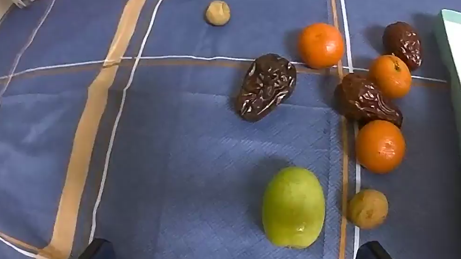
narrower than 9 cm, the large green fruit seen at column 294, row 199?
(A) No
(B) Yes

B

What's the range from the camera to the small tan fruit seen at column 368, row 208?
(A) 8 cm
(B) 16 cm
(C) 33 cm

B

